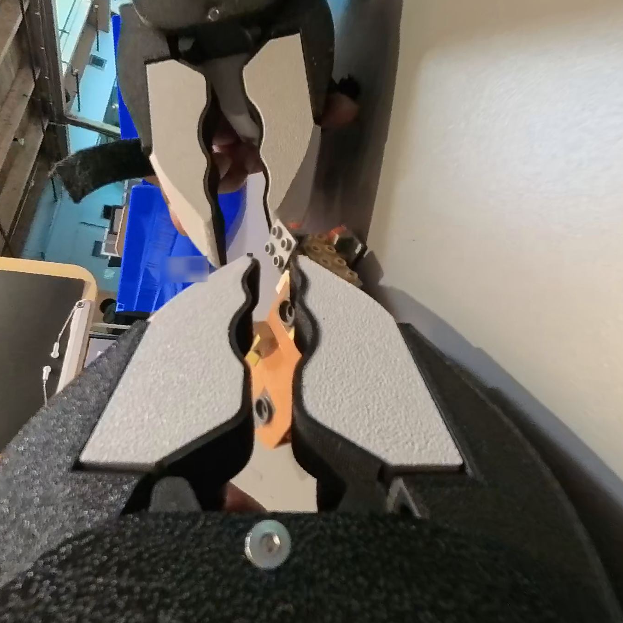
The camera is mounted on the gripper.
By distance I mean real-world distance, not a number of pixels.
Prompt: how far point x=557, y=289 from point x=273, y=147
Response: distance from point x=557, y=289 to point x=273, y=147 is roughly 11.0 centimetres

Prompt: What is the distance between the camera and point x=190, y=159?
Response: The camera's distance to point x=190, y=159 comes out to 14.8 centimetres.

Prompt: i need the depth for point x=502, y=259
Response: Point x=502, y=259 appears at a camera distance of 10.2 centimetres.

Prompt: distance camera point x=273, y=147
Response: The picture puts point x=273, y=147 at a depth of 14.7 centimetres.

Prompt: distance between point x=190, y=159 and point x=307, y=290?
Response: Point x=190, y=159 and point x=307, y=290 sit about 8.6 centimetres from each other.

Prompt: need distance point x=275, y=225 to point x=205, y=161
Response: Measured in 3D, the distance from point x=275, y=225 to point x=205, y=161 is 4.1 centimetres.

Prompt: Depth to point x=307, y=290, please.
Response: The camera sees point x=307, y=290 at a depth of 10.7 centimetres.

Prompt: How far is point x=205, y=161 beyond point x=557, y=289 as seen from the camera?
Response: Measured from the camera, point x=205, y=161 sits behind point x=557, y=289 by 5.9 centimetres.

